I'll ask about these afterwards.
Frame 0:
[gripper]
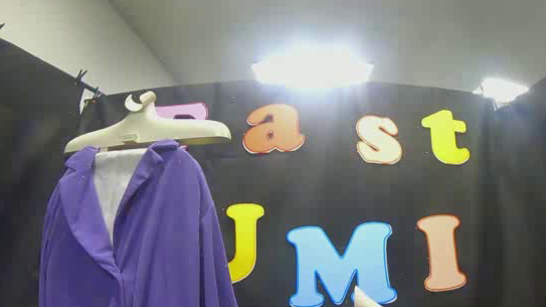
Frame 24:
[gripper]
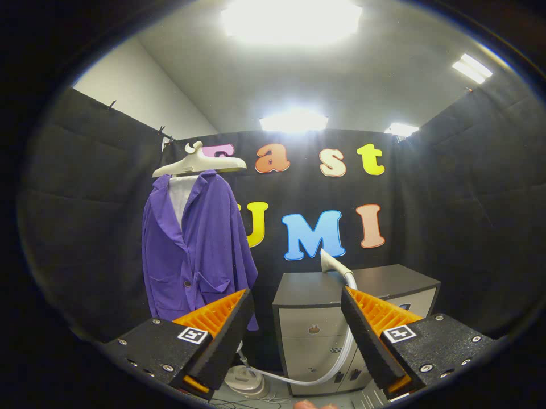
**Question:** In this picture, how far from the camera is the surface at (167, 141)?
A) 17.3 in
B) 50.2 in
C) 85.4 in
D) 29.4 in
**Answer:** B)

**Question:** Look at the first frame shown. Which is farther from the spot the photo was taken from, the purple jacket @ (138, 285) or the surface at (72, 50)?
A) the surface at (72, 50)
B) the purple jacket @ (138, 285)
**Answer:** A)

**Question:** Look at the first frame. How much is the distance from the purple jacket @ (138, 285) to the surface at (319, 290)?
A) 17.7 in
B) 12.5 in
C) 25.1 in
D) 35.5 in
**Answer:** C)

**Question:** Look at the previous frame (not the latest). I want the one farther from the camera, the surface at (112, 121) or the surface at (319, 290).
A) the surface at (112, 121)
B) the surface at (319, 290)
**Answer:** A)

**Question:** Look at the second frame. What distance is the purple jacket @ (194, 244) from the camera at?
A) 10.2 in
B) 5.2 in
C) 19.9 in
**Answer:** C)

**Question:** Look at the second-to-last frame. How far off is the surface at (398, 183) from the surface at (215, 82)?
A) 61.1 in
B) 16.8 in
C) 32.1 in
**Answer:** C)

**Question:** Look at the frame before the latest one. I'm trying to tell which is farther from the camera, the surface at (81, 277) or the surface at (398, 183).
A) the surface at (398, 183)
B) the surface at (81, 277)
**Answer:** A)

